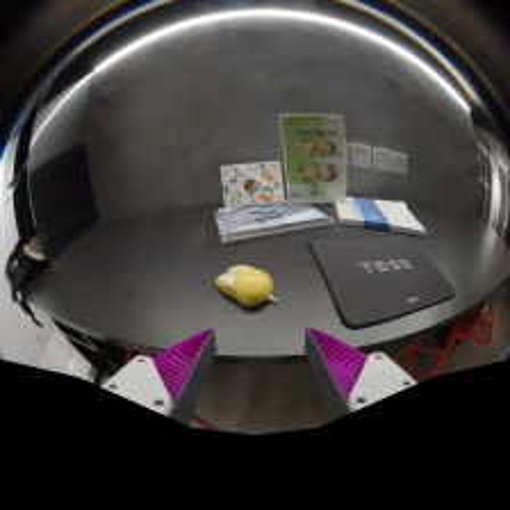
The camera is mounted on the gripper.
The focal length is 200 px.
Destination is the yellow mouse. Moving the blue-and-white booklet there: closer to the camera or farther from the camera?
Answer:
Closer.
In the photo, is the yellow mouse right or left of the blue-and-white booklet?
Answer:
Left.
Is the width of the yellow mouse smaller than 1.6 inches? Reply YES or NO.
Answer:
NO.
